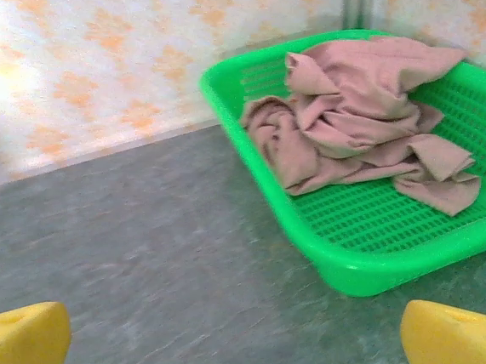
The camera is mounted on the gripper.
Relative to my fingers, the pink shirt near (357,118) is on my right.
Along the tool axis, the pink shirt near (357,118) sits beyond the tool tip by 273 millimetres.
